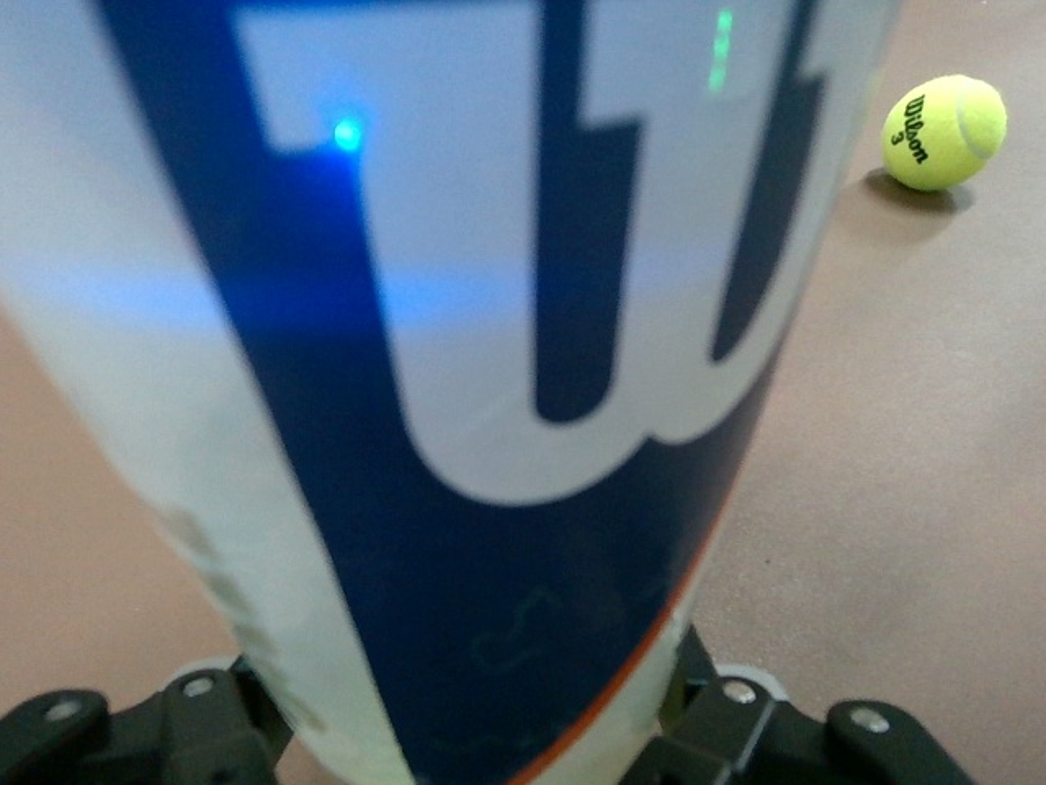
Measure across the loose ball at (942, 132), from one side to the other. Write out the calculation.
Physical size ~ 7.5 cm
Edge pixels: (905, 94), (980, 170)
Apparent size = sqrt((980 - 905)**2 + (170 - 94)**2) = 107 px
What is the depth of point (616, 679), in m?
0.11
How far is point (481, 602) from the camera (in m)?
0.09
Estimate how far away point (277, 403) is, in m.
0.08
